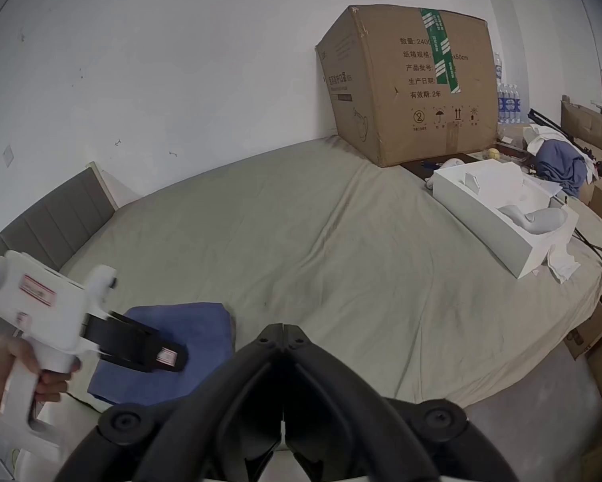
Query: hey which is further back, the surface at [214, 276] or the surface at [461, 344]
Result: the surface at [214, 276]
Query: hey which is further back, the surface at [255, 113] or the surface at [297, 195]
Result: the surface at [255, 113]
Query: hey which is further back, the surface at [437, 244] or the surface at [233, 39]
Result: the surface at [233, 39]
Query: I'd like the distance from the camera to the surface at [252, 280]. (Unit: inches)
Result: 15.1 inches
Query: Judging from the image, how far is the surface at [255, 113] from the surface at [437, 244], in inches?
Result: 42.7 inches
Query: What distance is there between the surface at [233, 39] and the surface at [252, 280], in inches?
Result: 46.5 inches
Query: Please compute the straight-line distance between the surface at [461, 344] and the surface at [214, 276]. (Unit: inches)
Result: 16.4 inches
